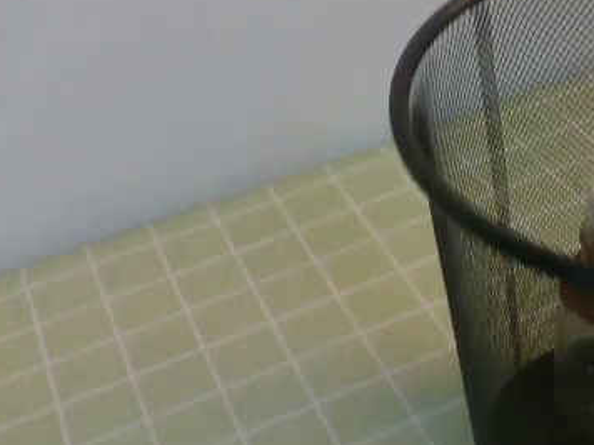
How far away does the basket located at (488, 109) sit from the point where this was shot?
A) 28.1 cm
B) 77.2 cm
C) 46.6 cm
C
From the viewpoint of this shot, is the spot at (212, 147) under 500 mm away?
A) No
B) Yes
A
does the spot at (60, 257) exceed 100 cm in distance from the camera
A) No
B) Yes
A
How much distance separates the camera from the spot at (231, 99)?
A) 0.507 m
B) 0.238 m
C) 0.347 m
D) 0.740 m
D
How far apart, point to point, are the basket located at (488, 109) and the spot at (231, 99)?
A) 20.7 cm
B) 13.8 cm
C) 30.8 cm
C
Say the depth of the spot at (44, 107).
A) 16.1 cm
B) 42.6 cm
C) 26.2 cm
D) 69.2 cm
D
